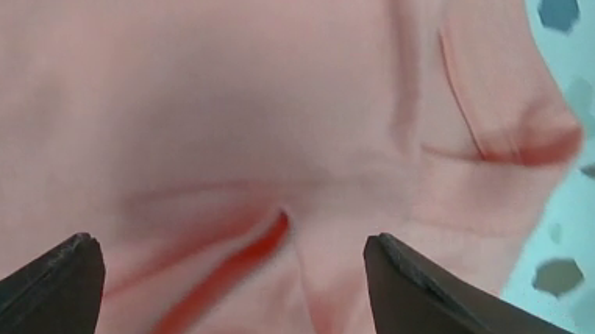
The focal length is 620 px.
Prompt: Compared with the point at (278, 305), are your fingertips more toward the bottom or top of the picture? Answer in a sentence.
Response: The fingertips are closer to the top edge than the point at (278, 305).

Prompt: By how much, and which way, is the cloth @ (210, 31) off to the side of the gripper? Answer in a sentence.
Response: Seen from the wrist camera, the cloth @ (210, 31) is offset from the fingertips by 0.006 m left.

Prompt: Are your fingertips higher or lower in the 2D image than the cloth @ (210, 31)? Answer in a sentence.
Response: In the 2D image, the fingertips appear lower than the cloth @ (210, 31).

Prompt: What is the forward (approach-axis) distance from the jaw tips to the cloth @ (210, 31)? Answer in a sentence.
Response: Counting only the direction the gripper points, the cloth @ (210, 31) is ahead of the jaw tips by 0.050 m.

